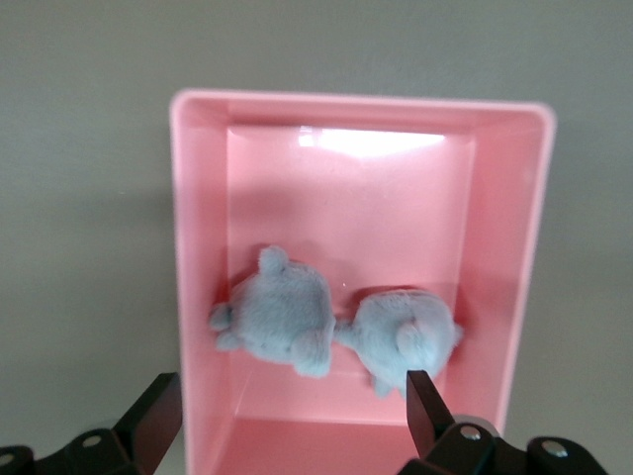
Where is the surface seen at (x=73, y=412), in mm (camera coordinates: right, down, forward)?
(-258, 182, 398)

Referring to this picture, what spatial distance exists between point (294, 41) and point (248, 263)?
0.651 ft

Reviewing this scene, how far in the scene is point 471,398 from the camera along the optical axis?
0.333 m

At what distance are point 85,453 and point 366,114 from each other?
26.0cm

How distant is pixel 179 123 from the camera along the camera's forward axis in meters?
0.249

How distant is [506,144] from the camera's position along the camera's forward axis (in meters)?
0.284

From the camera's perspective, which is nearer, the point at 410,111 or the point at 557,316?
the point at 410,111

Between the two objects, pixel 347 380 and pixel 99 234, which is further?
pixel 347 380

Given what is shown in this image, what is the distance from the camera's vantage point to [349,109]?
0.268 metres

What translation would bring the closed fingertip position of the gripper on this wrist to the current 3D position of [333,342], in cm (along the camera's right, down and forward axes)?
(2.5, 4.2, 21.2)

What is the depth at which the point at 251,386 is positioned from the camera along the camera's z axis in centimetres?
38.9

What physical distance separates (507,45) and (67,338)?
48.8 centimetres

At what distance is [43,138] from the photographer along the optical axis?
337 mm

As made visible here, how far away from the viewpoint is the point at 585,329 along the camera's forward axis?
1.205 ft

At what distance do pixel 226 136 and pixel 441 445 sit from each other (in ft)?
0.973

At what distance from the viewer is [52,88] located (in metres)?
0.327

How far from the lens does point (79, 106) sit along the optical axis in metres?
0.330

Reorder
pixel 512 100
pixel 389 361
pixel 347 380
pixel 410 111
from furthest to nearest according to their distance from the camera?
pixel 347 380
pixel 512 100
pixel 389 361
pixel 410 111

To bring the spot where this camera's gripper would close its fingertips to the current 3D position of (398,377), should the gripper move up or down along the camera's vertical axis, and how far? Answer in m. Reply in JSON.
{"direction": "down", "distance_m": 0.050}

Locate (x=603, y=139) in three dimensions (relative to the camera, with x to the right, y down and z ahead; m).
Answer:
(0.247, -0.087, 0.328)

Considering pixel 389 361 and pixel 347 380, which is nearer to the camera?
pixel 389 361

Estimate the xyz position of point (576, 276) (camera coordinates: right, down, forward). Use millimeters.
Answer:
(241, 35, 356)

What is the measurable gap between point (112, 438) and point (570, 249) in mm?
382

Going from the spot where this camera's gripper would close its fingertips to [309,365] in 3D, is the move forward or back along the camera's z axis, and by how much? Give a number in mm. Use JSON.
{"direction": "forward", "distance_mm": 123}

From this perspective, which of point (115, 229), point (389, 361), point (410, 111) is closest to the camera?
point (410, 111)

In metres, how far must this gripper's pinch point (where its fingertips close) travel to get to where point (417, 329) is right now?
0.144

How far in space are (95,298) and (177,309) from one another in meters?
0.081
